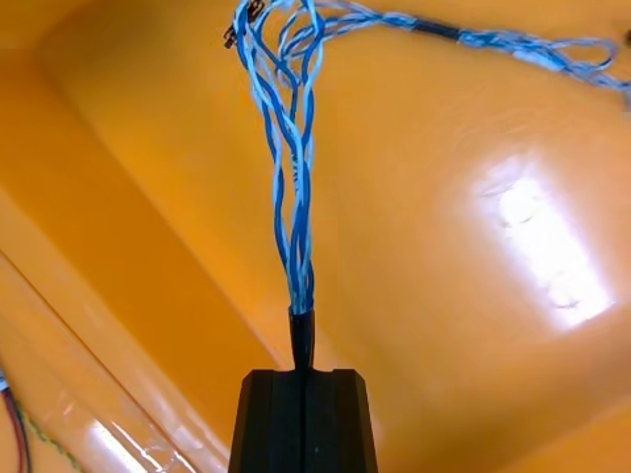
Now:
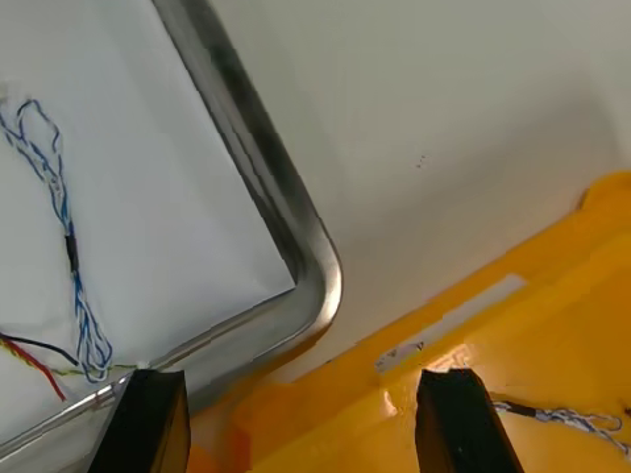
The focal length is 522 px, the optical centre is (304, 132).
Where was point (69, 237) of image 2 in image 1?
out of view
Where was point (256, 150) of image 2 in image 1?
out of view
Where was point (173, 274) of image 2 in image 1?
out of view
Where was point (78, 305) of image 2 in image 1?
out of view
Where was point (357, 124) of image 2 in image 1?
out of view
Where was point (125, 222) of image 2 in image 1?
out of view
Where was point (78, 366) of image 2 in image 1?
out of view
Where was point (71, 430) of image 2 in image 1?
out of view
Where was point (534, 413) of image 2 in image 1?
[460, 32]
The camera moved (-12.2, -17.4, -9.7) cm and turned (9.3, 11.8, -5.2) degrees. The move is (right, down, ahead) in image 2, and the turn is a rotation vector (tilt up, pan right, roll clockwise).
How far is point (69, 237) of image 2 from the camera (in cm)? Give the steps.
In image 1: out of view, so can't triangulate
Depth by eye ≈ 25.8 cm
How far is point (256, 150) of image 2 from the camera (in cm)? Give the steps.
In image 1: out of view, so can't triangulate
Depth by eye ≈ 24.9 cm
